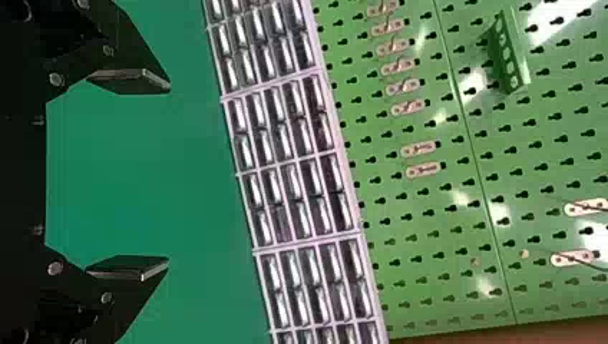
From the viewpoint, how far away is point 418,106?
0.715 metres

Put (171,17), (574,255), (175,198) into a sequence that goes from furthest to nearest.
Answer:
1. (574,255)
2. (171,17)
3. (175,198)

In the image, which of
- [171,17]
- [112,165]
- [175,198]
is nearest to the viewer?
[112,165]

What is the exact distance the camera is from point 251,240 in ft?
2.104

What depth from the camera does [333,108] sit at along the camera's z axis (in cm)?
72.8

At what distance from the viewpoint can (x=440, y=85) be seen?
0.705 m

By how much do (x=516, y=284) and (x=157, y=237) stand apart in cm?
72.7

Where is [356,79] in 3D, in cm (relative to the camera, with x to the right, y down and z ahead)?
(12.3, -23.2, 75.2)

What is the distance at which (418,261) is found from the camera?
719mm

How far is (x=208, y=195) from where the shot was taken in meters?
0.541

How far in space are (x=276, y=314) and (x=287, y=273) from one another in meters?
0.089

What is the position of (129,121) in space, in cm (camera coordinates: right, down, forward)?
(-22.4, -6.9, 39.3)

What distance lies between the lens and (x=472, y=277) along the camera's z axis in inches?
27.17

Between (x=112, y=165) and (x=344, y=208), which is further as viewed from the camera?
(x=344, y=208)

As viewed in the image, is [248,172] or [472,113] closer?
[248,172]

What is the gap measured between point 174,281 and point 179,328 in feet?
0.211

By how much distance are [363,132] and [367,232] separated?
24.0 centimetres

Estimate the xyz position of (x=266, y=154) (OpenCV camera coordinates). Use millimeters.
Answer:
(-80, -42, 632)

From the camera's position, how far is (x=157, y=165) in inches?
16.85

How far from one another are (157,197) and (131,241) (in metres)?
0.071

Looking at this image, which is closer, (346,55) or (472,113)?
(472,113)

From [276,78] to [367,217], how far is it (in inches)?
14.97

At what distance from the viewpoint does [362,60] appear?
0.744 metres
